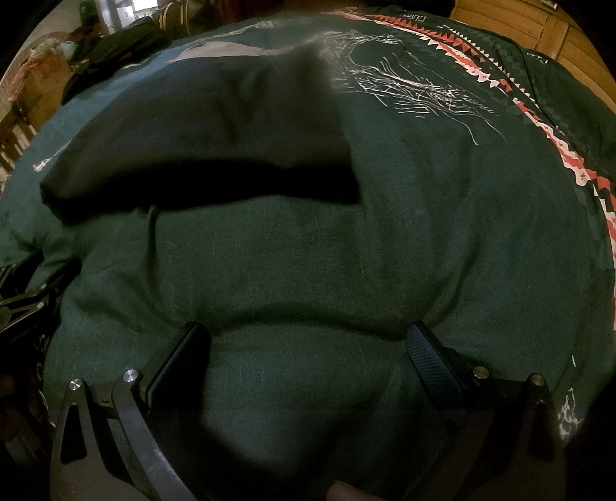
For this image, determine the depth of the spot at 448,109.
About 15.2 cm.

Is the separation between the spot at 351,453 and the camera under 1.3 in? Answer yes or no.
No.

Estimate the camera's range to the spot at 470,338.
About 8.1 cm.

